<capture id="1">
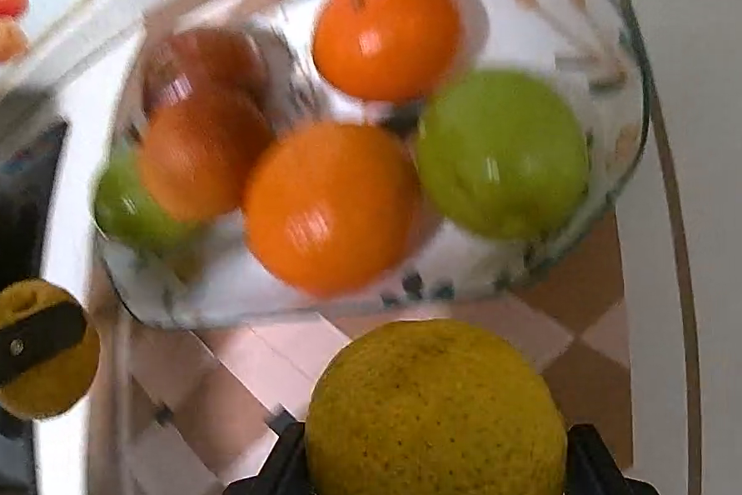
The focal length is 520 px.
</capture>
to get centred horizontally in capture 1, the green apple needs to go left.
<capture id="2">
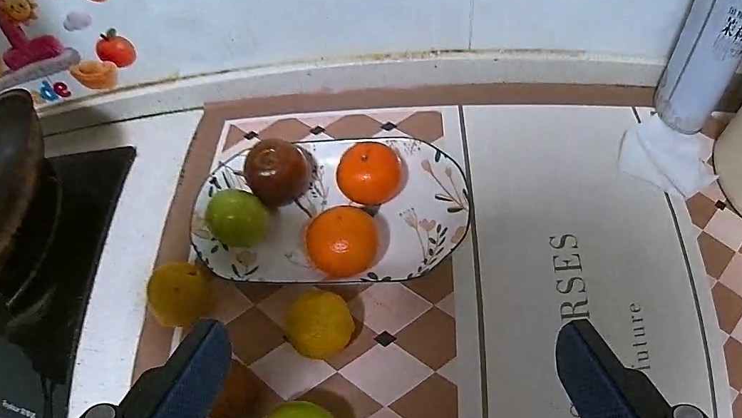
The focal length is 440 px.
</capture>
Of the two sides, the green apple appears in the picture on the left.
